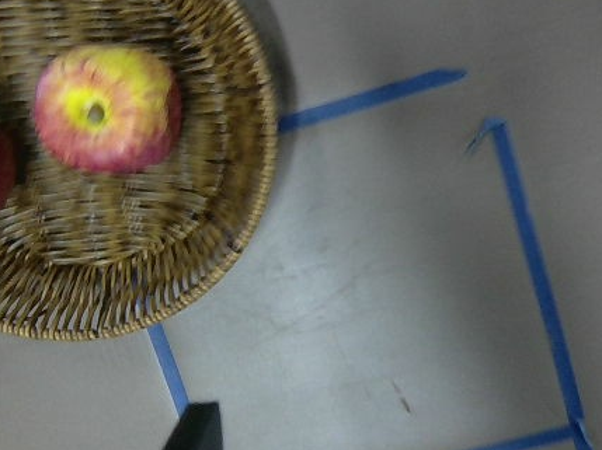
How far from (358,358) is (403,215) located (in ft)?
0.311

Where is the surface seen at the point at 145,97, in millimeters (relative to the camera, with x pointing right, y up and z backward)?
(-78, 64, -336)

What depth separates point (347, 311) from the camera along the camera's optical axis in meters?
0.401

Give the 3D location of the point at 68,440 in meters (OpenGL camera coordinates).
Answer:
(-0.150, -0.139, -0.442)

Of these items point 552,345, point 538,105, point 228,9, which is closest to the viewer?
point 228,9

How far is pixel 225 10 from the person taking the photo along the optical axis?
13.26 inches

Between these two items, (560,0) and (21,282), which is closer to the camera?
(560,0)

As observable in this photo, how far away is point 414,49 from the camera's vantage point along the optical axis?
361 mm

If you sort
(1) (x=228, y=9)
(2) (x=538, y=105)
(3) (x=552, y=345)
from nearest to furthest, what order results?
(1) (x=228, y=9), (2) (x=538, y=105), (3) (x=552, y=345)

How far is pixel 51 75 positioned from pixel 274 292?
0.172 meters

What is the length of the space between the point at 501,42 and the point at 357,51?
8.1cm

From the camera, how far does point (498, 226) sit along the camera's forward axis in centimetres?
37.9

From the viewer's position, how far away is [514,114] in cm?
36.3

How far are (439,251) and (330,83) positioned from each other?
11.8 centimetres

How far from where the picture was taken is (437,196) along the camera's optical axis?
0.379 m

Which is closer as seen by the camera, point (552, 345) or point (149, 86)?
point (149, 86)

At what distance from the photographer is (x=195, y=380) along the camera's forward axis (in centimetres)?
42.2

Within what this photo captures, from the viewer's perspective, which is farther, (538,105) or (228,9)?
(538,105)

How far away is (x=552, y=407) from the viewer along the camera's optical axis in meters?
0.400

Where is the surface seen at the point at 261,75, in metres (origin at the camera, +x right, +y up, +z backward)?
(-0.020, 0.077, -0.339)

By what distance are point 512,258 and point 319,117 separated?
142mm

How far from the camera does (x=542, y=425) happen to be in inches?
15.90

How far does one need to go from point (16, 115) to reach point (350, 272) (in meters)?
0.212
